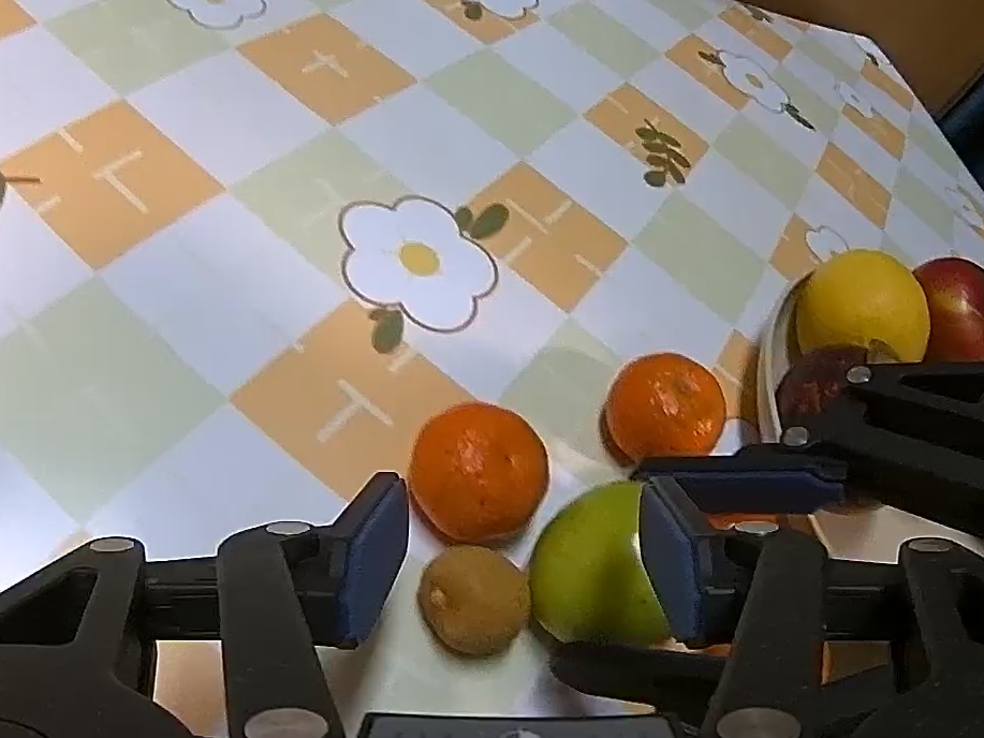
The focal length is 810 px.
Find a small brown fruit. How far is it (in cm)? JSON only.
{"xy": [474, 598], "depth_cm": 17.8}
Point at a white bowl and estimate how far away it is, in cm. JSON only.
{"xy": [775, 378], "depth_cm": 26.9}
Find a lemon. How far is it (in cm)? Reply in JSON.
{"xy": [863, 308], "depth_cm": 27.9}
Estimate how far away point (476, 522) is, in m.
0.194
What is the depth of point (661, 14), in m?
0.467
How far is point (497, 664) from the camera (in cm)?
19.1
